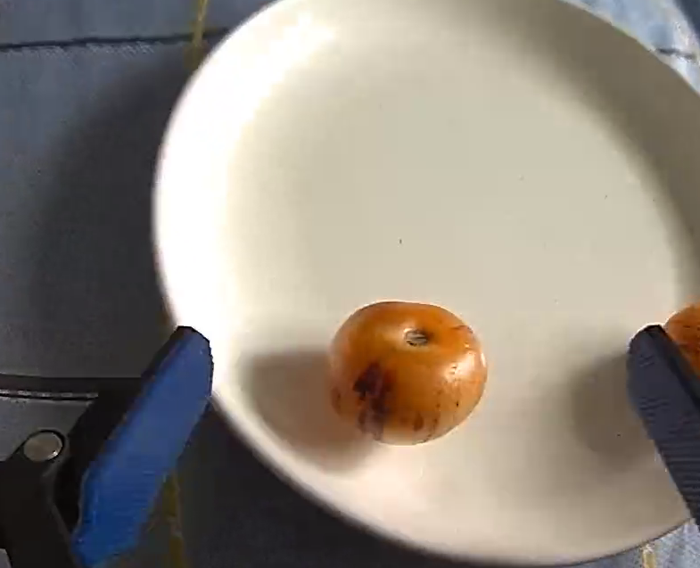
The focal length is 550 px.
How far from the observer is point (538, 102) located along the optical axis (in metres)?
0.241

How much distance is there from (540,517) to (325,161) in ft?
0.493

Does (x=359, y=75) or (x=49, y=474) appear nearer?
(x=49, y=474)

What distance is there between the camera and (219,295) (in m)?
0.164

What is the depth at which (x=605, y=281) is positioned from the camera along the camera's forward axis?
0.205 metres

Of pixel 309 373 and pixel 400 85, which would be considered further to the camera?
pixel 400 85

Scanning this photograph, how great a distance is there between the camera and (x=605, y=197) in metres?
0.223

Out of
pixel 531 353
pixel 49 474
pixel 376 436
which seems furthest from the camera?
pixel 531 353

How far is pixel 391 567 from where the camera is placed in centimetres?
15.8

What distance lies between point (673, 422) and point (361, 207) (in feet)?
0.472

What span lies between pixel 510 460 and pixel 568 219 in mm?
105

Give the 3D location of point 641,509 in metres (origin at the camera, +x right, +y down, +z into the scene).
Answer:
(0.086, 0.074, 0.143)

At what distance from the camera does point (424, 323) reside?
0.149 metres

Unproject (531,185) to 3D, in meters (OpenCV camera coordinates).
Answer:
(0.077, -0.041, 0.221)

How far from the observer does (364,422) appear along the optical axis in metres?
0.143

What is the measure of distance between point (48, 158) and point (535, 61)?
23.3 cm

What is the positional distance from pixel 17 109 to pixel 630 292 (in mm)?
281

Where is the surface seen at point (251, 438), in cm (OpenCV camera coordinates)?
(-2.6, 4.0, 13.6)

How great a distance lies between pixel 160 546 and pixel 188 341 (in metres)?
0.091

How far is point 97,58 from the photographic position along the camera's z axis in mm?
227

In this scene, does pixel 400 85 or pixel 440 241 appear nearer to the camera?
pixel 440 241

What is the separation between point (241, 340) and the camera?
16.2cm

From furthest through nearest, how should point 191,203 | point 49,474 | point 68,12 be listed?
1. point 68,12
2. point 191,203
3. point 49,474
